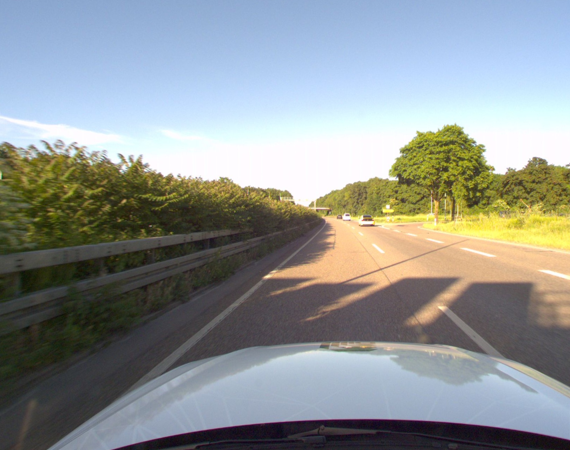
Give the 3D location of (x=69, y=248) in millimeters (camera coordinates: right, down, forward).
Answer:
(-2789, 301, 5130)

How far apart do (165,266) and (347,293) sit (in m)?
3.40

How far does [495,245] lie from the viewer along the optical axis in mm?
14881

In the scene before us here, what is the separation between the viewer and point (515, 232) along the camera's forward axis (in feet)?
59.1

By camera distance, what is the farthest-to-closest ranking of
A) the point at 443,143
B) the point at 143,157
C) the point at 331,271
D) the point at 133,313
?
1. the point at 443,143
2. the point at 331,271
3. the point at 143,157
4. the point at 133,313

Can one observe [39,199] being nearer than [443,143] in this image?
Yes

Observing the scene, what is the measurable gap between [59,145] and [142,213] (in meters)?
1.73

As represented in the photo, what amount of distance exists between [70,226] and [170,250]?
8.22 feet

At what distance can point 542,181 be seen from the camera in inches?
2217

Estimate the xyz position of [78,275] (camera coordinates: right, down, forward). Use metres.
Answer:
(-2.70, 0.66, 5.17)

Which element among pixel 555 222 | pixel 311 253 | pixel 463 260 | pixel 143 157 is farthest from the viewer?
pixel 555 222

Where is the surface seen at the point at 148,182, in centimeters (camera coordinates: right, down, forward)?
(-259, -83, 725)

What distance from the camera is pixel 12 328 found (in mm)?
3789

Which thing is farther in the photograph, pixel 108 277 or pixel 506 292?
pixel 506 292

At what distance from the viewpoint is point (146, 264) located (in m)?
6.76

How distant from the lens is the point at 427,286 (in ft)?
22.8

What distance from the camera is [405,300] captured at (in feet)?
19.3

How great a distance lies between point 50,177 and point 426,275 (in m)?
7.74

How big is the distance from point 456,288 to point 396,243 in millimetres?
11231

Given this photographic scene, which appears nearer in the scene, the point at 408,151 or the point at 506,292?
the point at 506,292

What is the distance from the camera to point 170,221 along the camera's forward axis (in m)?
7.88

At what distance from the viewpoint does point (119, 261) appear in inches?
244

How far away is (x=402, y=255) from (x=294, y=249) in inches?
215
